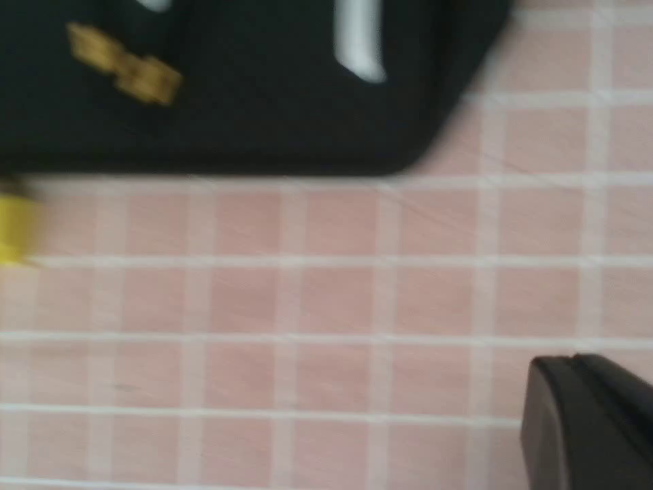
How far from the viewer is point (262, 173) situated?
0.32m

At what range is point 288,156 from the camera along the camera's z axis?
1.042 feet

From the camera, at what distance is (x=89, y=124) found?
33.3 centimetres

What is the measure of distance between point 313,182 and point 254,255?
49 mm

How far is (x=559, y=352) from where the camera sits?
0.975 ft

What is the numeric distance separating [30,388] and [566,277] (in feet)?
0.92

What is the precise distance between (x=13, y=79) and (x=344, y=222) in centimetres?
20.3

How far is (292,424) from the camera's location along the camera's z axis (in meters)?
0.31

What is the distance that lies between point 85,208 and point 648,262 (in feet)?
0.93

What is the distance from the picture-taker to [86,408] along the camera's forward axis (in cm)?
32.4

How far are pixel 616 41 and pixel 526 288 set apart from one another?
12.6 centimetres

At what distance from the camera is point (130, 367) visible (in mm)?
322

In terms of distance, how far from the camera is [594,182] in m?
0.30

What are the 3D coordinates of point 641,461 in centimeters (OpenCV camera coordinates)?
(3.8, 2.6, 7.6)

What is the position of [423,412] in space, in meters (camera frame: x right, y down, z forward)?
(0.048, 0.082, 0.304)

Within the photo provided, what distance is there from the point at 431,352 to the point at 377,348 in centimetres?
2.6

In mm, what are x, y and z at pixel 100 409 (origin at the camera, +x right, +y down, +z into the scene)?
(-119, 87, 323)

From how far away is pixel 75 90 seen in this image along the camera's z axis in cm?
33.6
